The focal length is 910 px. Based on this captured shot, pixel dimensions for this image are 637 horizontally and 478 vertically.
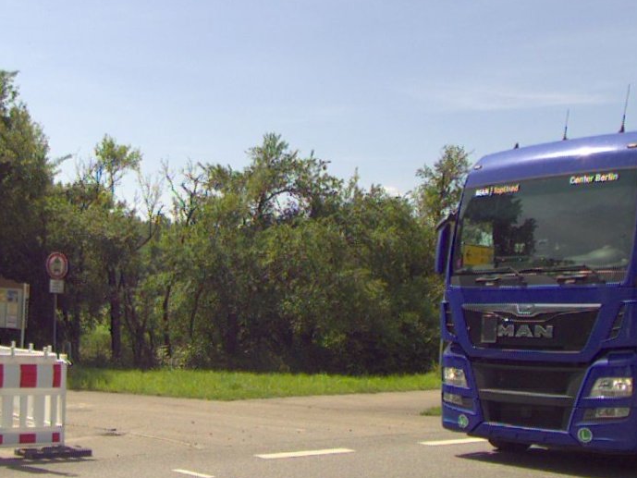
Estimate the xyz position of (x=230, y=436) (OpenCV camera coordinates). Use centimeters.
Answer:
(-113, 243, 1154)

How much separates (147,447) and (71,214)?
504 inches

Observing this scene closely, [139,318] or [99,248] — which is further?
[139,318]

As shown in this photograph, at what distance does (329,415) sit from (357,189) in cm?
1681

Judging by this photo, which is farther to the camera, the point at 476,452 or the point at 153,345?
the point at 153,345

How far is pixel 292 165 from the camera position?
28518 mm

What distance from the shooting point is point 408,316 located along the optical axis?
28.1 metres

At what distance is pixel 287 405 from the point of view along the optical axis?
1607 cm

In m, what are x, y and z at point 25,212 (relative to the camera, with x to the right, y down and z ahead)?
(-6.86, -0.66, 20.68)

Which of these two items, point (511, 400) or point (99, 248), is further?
point (99, 248)

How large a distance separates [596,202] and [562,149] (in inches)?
33.8

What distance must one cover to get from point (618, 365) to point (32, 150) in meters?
14.1

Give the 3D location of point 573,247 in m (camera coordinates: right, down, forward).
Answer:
(3.40, 0.14, 13.48)

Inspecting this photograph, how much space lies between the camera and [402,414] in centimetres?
1572

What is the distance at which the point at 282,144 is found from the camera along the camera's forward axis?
28.1m

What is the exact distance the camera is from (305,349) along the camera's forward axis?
28057 mm

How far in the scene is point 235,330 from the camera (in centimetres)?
2449

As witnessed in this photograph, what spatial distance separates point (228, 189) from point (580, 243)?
1414cm

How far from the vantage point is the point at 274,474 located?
8.93m

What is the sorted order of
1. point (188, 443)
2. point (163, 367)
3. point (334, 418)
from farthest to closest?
point (163, 367), point (334, 418), point (188, 443)

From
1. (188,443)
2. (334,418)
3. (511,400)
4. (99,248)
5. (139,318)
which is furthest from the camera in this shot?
(139,318)

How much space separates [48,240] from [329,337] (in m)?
10.1

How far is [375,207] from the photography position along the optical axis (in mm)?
31379
